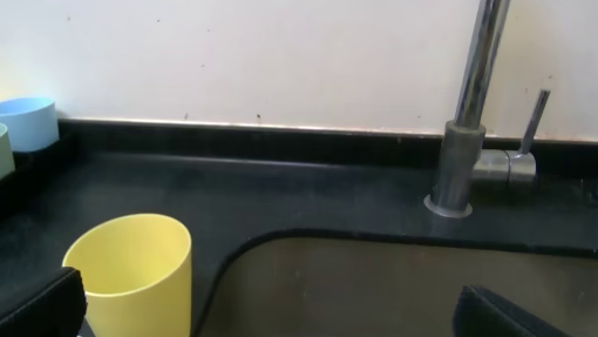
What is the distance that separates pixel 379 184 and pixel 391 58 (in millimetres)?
149

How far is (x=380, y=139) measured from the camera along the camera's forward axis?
48.3cm

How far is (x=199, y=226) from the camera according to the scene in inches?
15.40

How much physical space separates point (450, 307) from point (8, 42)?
2.052ft

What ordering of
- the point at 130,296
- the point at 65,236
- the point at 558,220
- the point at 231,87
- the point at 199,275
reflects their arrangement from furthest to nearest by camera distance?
the point at 231,87 → the point at 558,220 → the point at 65,236 → the point at 199,275 → the point at 130,296

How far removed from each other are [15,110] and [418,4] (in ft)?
1.68

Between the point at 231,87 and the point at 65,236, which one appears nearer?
the point at 65,236

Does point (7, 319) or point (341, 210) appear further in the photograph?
point (341, 210)

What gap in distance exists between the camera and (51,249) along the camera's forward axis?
352 mm

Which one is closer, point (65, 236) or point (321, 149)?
point (65, 236)

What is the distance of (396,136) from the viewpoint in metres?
0.48

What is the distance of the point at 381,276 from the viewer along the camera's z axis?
396mm

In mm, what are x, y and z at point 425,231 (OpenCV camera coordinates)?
(123, 62, 390)

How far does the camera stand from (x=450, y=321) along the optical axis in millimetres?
409

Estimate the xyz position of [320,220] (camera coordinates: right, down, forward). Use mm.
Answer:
(22, 54, 403)

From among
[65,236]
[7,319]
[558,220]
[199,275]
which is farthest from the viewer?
[558,220]

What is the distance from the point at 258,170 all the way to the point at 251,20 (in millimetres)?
183

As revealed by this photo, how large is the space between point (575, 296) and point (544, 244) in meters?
0.06

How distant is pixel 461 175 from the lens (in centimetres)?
39.6

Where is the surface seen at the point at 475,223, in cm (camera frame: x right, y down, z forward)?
(17.8, 5.6, 40.5)

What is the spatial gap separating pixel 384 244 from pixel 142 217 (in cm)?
23.4

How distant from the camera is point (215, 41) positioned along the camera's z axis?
45.9 cm

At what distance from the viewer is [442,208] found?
41.8cm
